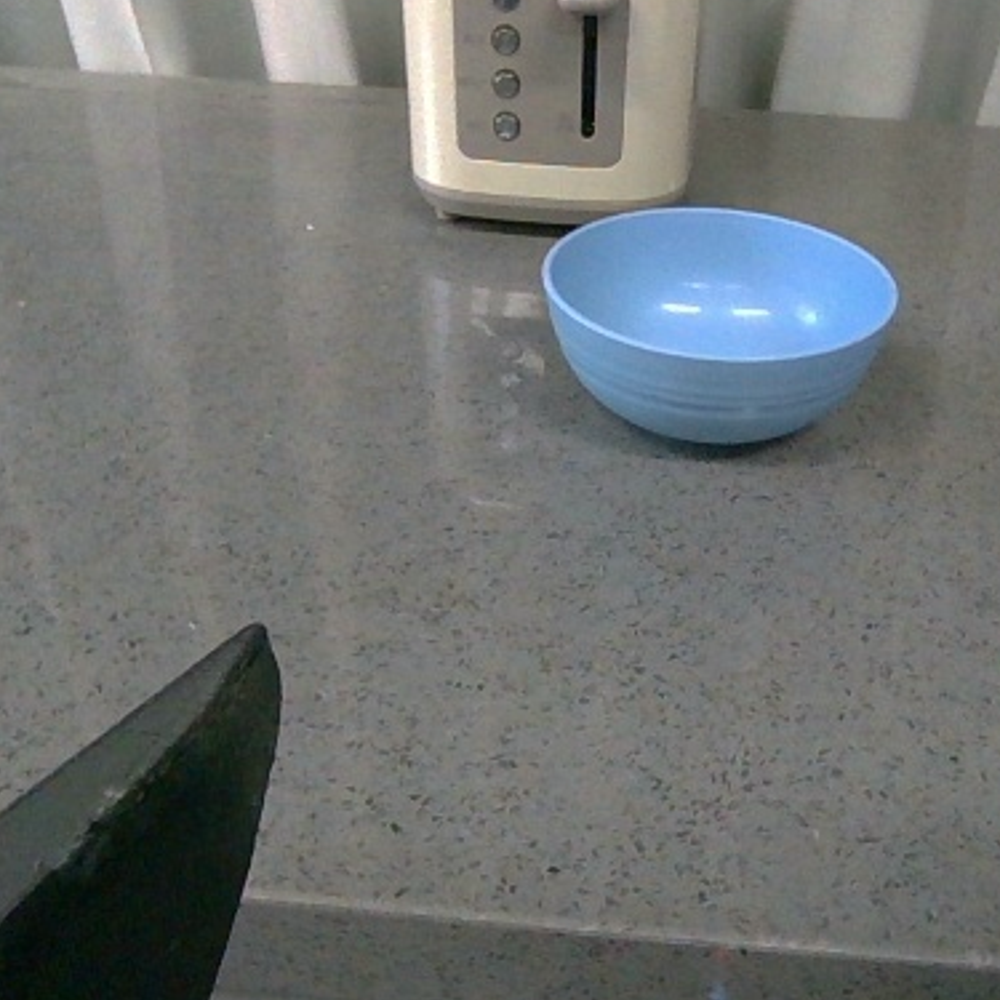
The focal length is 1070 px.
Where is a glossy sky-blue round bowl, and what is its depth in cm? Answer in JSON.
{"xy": [721, 321], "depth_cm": 46.6}
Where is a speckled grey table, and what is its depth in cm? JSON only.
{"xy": [164, 457], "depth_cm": 38.4}
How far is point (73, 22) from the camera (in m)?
0.814
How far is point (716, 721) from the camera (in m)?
0.286
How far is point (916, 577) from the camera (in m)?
0.341
